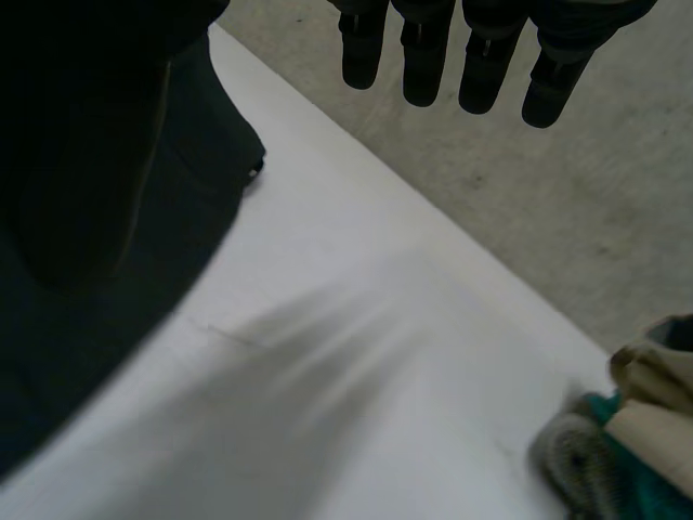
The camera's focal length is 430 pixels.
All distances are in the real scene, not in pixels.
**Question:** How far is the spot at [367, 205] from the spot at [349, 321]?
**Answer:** about 23.4 cm

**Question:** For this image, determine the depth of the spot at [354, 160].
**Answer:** about 64.3 cm

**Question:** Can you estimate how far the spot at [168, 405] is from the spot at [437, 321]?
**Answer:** about 26.5 cm

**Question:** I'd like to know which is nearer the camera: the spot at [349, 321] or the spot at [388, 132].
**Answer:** the spot at [349, 321]

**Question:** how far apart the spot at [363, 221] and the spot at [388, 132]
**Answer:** about 28.8 cm

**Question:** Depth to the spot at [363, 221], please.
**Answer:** about 48.5 cm

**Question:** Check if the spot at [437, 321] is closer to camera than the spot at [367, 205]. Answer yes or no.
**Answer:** yes

